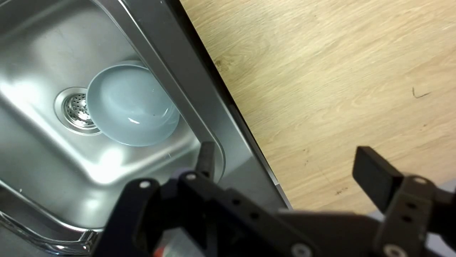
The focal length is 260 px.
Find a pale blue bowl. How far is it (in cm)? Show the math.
Position in the image: (133, 104)
Edges: (102, 70), (157, 143)
Size in pixels = √((157 - 102)² + (143 - 70)²) = 91 px
True size ≈ 19.5 cm
Depth = focal length · true size / size in pixels = 260 · 19.5 / 91 = 55.7 cm
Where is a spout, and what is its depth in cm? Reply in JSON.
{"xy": [39, 243], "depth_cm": 42.2}
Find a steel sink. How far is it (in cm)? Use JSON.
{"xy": [39, 46], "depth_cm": 51.4}
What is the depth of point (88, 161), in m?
0.665
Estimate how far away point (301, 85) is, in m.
0.504
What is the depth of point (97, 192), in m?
0.689
